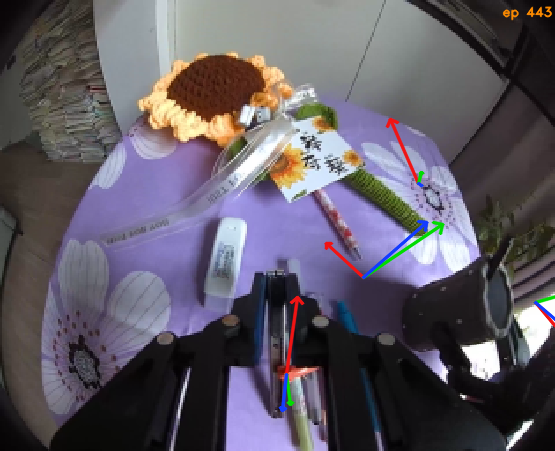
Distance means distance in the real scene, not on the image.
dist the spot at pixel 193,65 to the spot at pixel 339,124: 23.8 cm
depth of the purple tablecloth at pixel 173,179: 20.7 cm
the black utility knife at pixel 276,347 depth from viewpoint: 11.1 cm
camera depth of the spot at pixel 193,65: 20.1 cm
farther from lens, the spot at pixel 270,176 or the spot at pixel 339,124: The spot at pixel 339,124
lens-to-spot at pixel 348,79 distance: 46.9 cm
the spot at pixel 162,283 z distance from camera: 15.4 cm
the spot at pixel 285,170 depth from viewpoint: 19.7 cm
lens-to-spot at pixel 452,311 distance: 11.2 cm
